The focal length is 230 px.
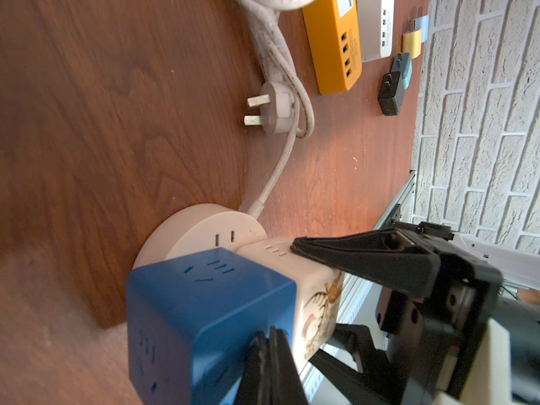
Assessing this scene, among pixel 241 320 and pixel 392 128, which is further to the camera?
pixel 392 128

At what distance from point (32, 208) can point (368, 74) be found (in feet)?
1.274

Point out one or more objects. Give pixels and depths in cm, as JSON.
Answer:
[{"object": "round socket", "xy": [196, 228], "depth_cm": 13.5}]

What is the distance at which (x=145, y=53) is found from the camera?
12.2cm

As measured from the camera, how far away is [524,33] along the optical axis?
0.526 meters

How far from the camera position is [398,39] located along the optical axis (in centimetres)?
39.8

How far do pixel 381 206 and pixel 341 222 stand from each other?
21.1 cm

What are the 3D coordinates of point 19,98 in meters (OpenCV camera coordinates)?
(-0.101, -0.039, 0.092)

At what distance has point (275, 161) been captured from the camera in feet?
0.700

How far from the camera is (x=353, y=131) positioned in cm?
33.7

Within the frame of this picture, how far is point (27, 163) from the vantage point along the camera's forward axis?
0.318 feet

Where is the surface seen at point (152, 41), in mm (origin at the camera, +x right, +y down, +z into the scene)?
(-63, -82, 124)

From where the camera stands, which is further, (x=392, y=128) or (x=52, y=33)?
(x=392, y=128)

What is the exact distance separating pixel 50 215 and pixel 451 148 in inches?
35.36

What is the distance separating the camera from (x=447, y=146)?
696 mm

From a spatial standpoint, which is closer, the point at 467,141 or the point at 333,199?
the point at 333,199

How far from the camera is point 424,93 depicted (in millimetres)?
678

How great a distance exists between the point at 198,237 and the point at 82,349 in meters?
0.082
